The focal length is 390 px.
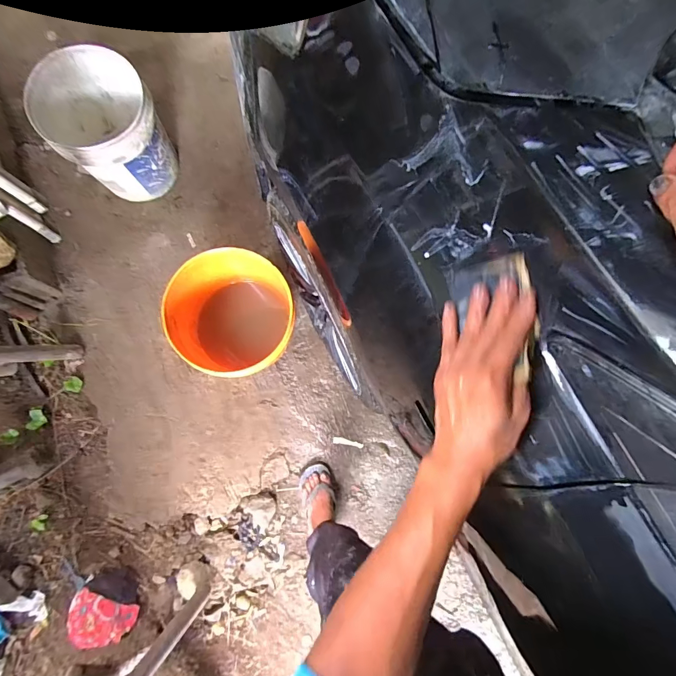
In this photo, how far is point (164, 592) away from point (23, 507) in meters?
0.487

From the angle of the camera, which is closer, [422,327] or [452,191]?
[452,191]

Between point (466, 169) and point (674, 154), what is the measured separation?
0.148 metres

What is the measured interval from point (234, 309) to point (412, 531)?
1017mm

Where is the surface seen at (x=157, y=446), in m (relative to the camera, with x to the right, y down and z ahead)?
(-0.536, 0.322, 1.168)

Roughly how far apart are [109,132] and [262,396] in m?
0.980

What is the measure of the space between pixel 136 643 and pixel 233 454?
0.572m

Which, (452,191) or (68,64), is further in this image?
(68,64)

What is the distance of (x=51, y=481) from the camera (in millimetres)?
1127

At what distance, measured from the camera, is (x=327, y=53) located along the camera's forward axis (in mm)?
471

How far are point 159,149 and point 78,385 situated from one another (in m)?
0.754

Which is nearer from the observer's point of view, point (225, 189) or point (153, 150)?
point (153, 150)

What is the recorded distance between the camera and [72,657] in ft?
3.737

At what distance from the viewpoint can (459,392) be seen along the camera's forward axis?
33.4cm

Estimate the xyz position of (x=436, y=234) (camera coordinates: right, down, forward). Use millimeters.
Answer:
(98, -103, 391)

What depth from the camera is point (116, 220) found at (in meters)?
1.294

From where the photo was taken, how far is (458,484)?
325 millimetres

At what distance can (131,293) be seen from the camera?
1259 millimetres

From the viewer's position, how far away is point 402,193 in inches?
16.23

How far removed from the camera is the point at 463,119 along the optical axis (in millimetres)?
355

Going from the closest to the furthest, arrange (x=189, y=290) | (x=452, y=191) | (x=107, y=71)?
(x=452, y=191), (x=189, y=290), (x=107, y=71)

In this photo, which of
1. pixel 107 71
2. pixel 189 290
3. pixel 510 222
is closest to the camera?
pixel 510 222

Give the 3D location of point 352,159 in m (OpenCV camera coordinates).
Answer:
(0.017, -0.209, 0.461)
